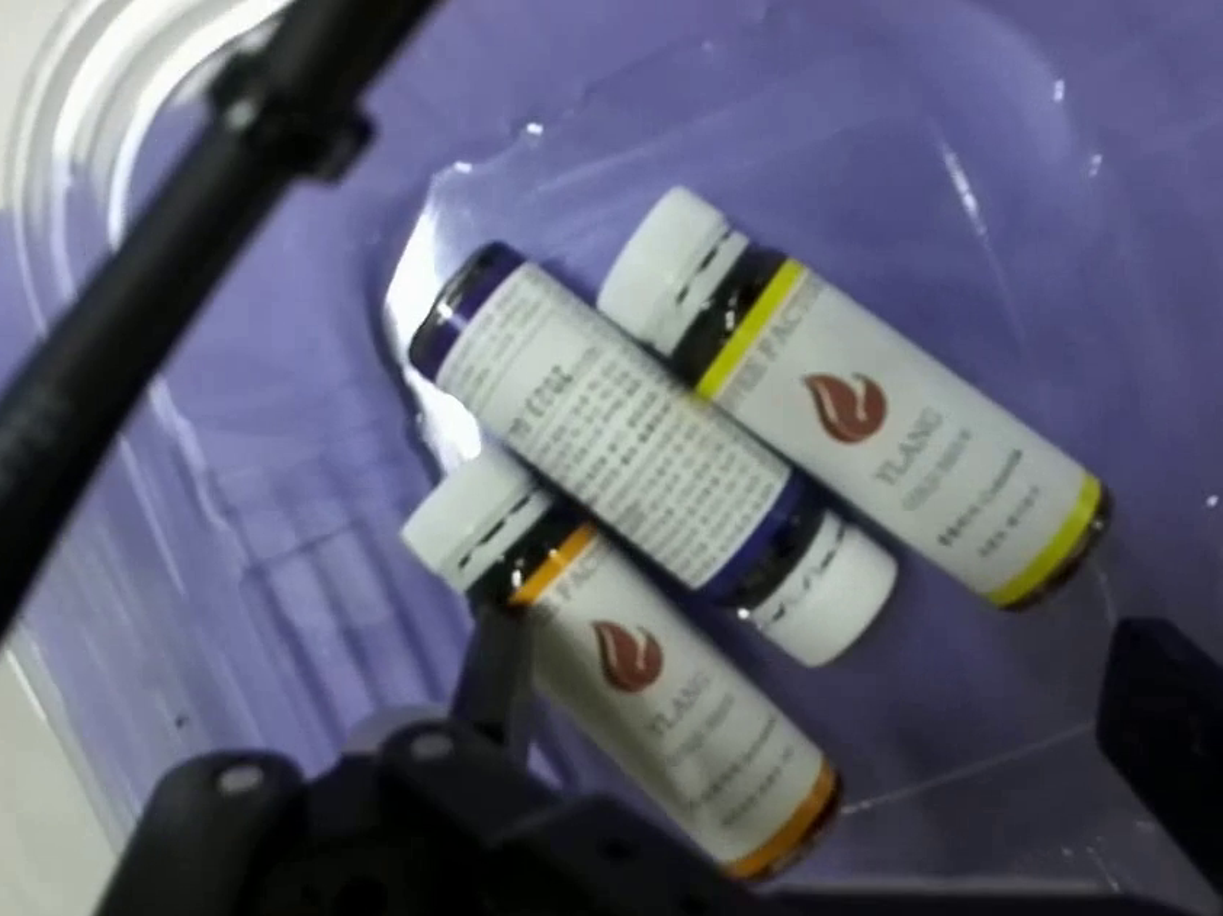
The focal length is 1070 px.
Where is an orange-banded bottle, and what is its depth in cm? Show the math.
Pixel: (649, 687)
Opposite edges: (443, 481), (807, 848)
Size in pixels = √((807 − 443)² + (848 − 481)²) = 517 px
Actual size ≈ 7.7 cm
Depth = focal length × actual size / size in pixels = 1070 × 7.7 / 517 = 15.9 cm
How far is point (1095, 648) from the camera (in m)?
0.176
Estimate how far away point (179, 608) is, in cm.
19.1
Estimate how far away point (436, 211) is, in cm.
17.3
